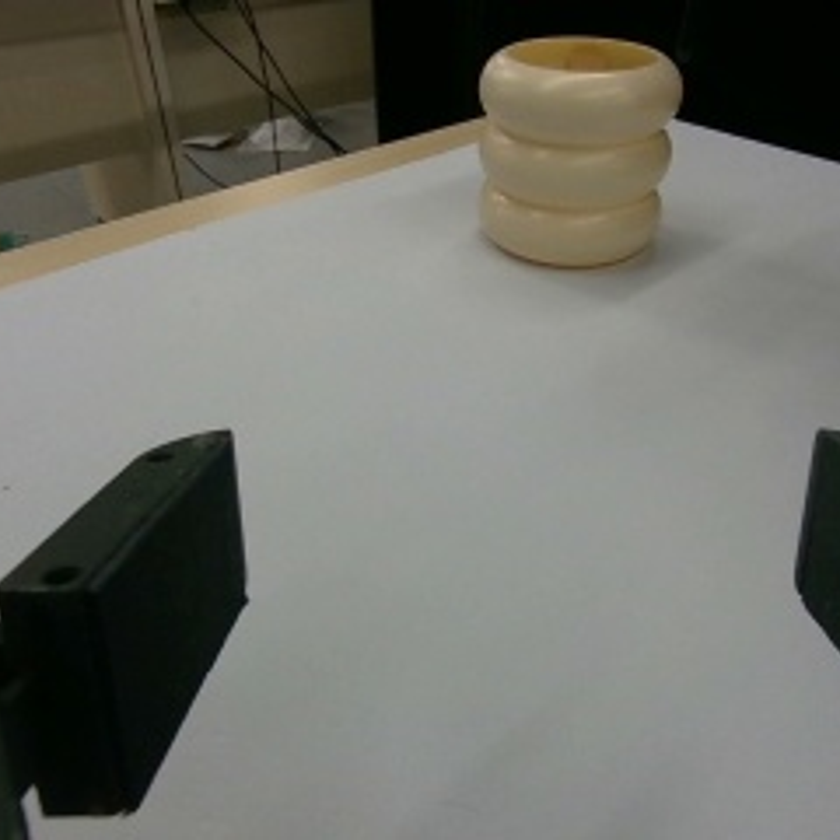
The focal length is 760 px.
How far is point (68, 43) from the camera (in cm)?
147.4
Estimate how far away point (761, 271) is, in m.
0.42
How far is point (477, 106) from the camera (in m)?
1.38
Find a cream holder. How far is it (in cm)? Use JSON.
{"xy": [582, 96], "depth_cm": 35.3}
